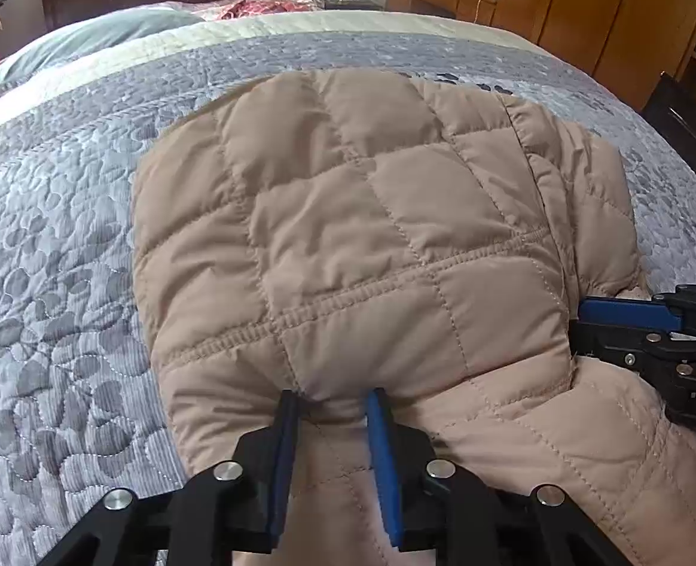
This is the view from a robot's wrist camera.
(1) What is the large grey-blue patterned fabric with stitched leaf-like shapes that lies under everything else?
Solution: A quilted bedspread
(2) The spot at x=94, y=100 vs the spot at x=217, y=148, which is nearer the lens? Return JSON.
Solution: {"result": "spot at x=217, y=148"}
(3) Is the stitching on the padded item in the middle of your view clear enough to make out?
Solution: Yes, the lines of stitching can be seen clearly.
(4) How far does the camera sit from the tan quilted jacket seen at x=378, y=259? (in mm) No need to be exact. Return JSON.
Solution: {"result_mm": 126}
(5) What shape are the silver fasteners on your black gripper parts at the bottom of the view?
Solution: They are round.
(6) which one is more distant the spot at x=415, y=57 or the spot at x=385, y=346
Return JSON.
Solution: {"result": "spot at x=415, y=57"}
